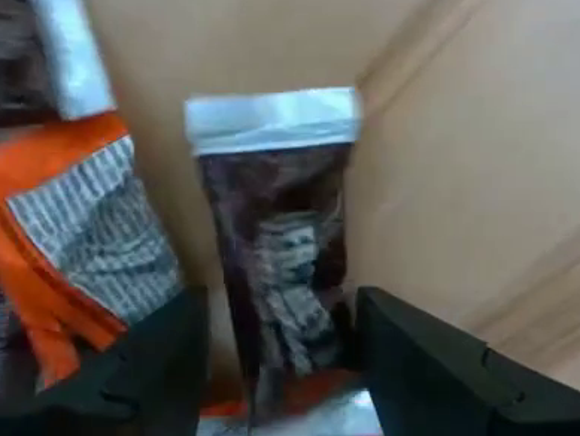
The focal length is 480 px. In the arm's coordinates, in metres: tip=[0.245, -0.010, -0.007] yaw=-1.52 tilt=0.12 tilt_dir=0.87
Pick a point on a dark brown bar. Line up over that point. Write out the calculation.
Dark brown bar: pixel (279, 248)
Spot straight below the gripper: (284, 307)
Error right in the image ≈ -0.001 m
Error up in the image ≈ 0.017 m
Image right, in the arm's axes = (cos(yaw), sin(yaw)) = (cos(-1.52), sin(-1.52)) = (0.051, -0.999)
Image up, in the arm's axes = (-sin(yaw), cos(yaw)) = (0.999, 0.051)
Move = error right × image right + error up × image up = -0.001 × (0.051, -0.999) + 0.017 × (0.999, 0.051) = (0.017, 0.002) m
Target = tip + move = (0.245, -0.010) + (0.017, 0.002) = (0.262, -0.008) m
Length of the move = √(0.017² + 0.002²) = 0.017 m
Lined up before the move (within 0.02 m)? 0.017 < 0.02, so yes
